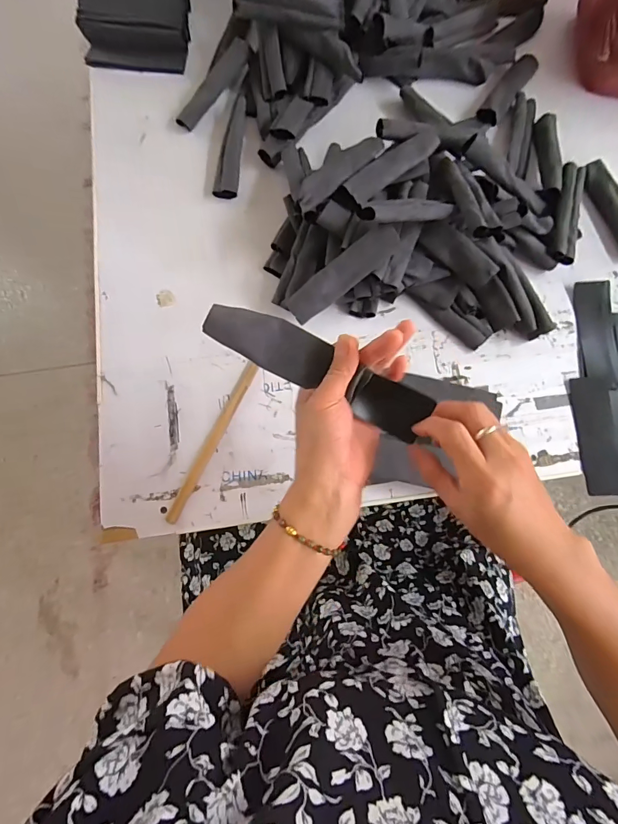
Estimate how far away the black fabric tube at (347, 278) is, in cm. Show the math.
Edge pixels: (292, 315), (396, 231)
Physical span: about 16.0 cm
Span in pixels = sqrt((396 - 292)^2 + (315 - 231)^2) = 134 px
Focal length: about 400 px
Distance = focal length * physical span / span in pixels = 400 * 16.0 / 134 = 47.8 cm
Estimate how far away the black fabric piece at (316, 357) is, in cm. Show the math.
Edge pixels: (209, 308), (424, 419)
Physical span: about 20.1 cm
Span in pixels = sqrt((424 - 209)^2 + (419 - 308)^2) = 242 px
Distance = focal length * physical span / span in pixels = 400 * 20.1 / 242 = 33.2 cm
